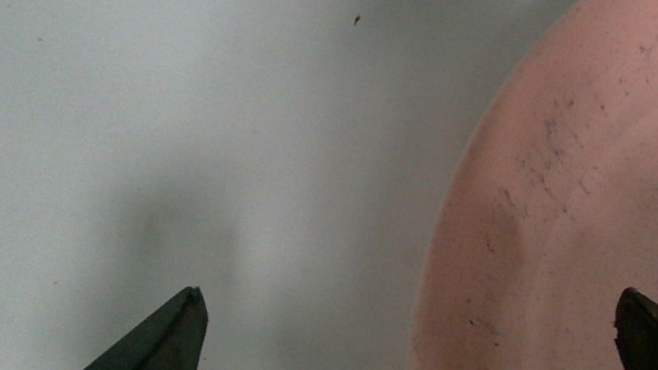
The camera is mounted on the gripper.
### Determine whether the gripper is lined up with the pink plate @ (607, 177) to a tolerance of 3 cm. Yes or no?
no

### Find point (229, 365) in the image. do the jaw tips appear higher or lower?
higher

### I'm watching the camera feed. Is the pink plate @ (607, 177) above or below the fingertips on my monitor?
above

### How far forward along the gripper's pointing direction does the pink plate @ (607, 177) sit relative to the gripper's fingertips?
approximately 3.1 cm

